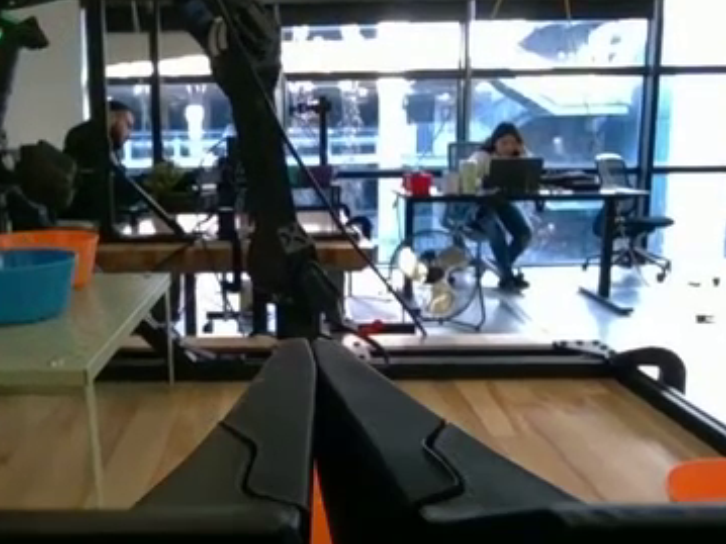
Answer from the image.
which nearer pixel (180, 257) vs pixel (684, 148) ... Pixel (180, 257)
Distance (pixel (684, 148), pixel (180, 257)) ... 4.01 meters
measured distance pixel (23, 189) to pixel (460, 229) ... 3.77 meters
pixel (23, 189) camera range ... 0.52 meters
